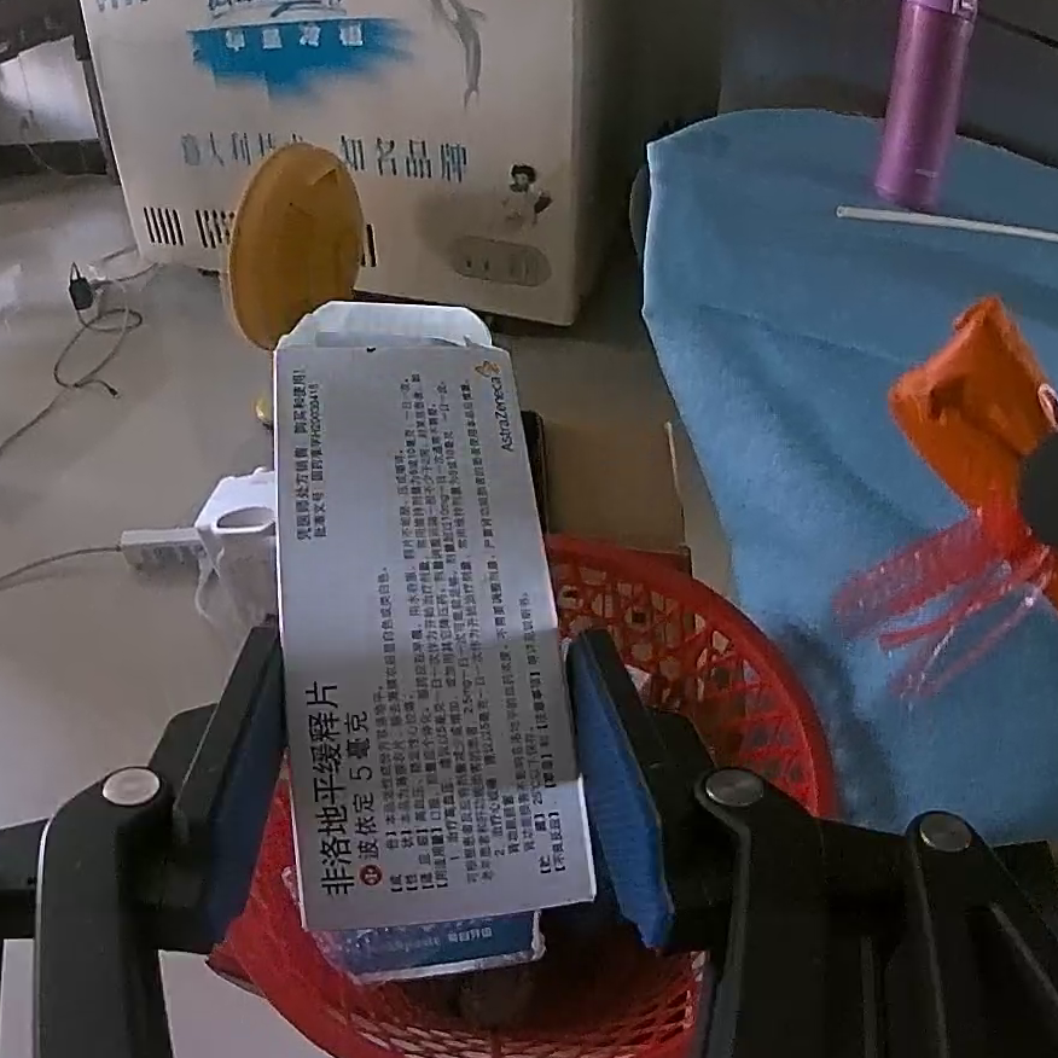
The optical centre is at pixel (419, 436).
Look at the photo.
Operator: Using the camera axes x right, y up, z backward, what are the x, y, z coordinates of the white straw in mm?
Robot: (526, 202, -478)
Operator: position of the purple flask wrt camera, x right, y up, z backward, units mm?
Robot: (393, 293, -426)
